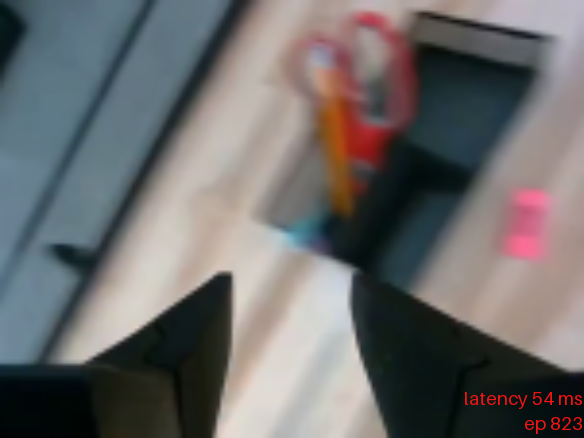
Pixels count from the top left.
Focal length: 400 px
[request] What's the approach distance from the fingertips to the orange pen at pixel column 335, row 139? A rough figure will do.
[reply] 17 cm
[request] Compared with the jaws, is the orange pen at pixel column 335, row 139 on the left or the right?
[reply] right
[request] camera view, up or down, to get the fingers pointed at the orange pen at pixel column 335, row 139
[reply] up
